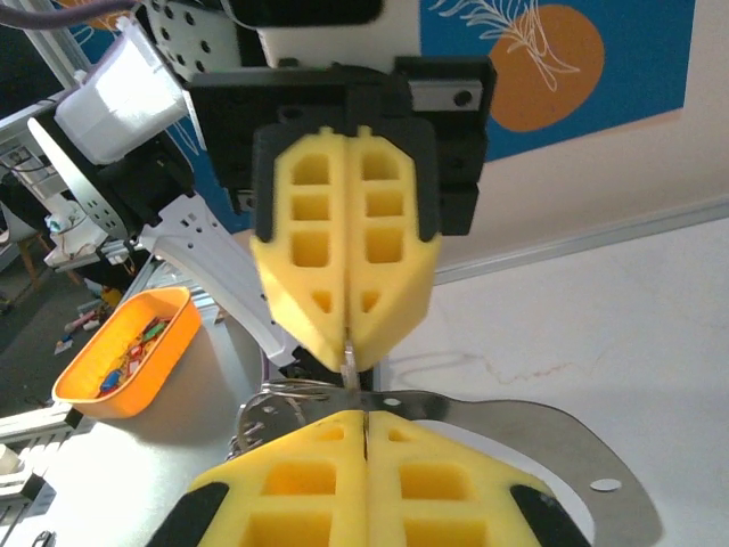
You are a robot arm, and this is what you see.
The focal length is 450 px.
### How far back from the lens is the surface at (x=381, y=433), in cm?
Approximately 8.0 centimeters

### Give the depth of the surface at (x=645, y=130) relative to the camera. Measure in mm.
Approximately 652 millimeters

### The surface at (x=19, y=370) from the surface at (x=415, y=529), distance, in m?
Approximately 3.137 meters

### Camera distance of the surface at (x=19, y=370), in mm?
Approximately 2482 millimeters

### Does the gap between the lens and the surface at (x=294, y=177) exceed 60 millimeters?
Yes

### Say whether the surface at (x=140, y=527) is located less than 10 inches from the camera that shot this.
No

